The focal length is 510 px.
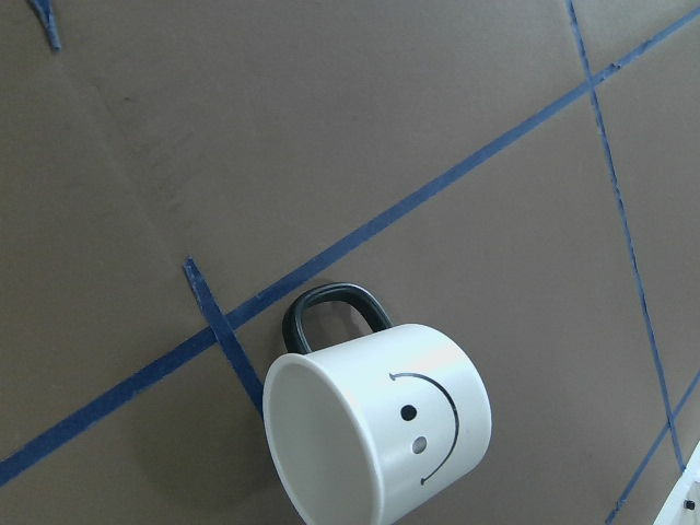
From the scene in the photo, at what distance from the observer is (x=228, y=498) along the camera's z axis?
26.8 centimetres

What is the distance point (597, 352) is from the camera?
0.477m

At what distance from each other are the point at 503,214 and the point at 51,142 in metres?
0.303

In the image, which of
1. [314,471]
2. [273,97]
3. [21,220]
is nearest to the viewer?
[21,220]

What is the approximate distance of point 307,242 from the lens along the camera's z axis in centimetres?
29.2

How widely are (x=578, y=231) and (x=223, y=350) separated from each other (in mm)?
336

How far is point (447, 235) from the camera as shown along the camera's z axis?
1.173 feet

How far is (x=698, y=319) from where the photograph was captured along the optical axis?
60.7cm

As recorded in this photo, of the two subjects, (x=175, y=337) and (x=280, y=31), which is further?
(x=280, y=31)

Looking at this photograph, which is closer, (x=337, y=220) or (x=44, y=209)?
(x=44, y=209)

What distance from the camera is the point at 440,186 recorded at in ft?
1.151

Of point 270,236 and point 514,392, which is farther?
point 514,392

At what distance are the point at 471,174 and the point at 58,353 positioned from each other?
28.2 cm

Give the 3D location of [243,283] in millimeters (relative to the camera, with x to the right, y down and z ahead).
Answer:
(-57, 10, 269)

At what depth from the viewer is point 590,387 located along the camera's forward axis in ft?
1.548

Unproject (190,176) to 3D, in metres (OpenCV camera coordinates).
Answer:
(-0.079, -0.044, 0.251)

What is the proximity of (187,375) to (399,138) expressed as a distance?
19.3cm

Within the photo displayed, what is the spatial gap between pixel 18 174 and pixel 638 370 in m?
0.557

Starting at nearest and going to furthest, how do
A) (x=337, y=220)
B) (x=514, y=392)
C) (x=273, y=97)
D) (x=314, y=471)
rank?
1. (x=314, y=471)
2. (x=273, y=97)
3. (x=337, y=220)
4. (x=514, y=392)

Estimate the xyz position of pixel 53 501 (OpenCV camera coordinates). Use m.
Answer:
(-0.130, 0.103, 0.220)

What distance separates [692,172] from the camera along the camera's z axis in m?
0.586

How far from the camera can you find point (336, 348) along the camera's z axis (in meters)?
0.250

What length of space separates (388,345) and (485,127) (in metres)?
0.206
